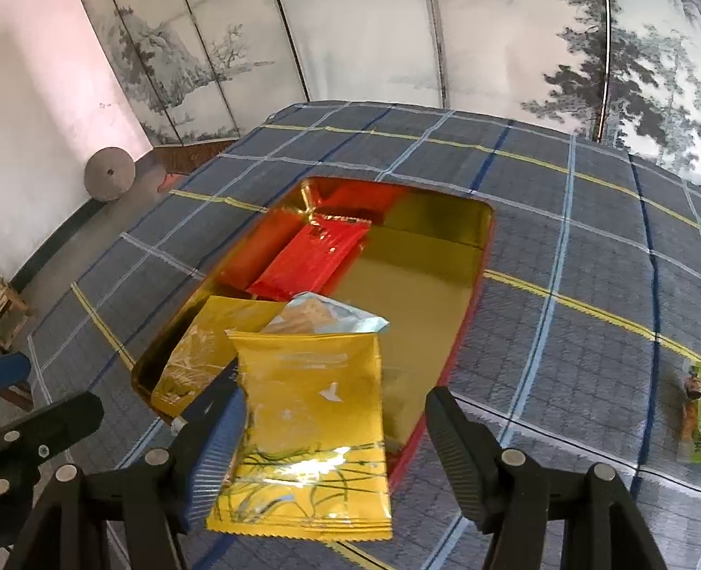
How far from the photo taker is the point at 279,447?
0.117 metres

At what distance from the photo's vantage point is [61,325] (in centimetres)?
30.9

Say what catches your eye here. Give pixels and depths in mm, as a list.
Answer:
- gold packet (308, 436): 120 mm
- pale blue packet (324, 313): 189 mm
- red packet (313, 261): 274 mm

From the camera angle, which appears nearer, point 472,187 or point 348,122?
point 472,187

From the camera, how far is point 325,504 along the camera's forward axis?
0.109 meters

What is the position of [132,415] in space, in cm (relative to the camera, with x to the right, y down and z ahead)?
(-17.6, 10.4, 21.4)

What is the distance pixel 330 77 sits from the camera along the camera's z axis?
100.8 cm

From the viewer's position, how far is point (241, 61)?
1.092 meters

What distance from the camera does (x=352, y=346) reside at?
5.98 inches

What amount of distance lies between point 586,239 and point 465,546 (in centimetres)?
27.5

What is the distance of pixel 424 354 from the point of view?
0.218 meters

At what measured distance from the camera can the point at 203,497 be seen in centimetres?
6.7

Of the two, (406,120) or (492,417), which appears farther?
(406,120)

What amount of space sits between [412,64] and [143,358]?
3.465 feet

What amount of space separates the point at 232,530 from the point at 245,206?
13.89 inches

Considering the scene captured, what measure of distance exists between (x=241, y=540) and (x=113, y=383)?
7.38 inches

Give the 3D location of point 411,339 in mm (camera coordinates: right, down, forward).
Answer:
(42, 38, 227)
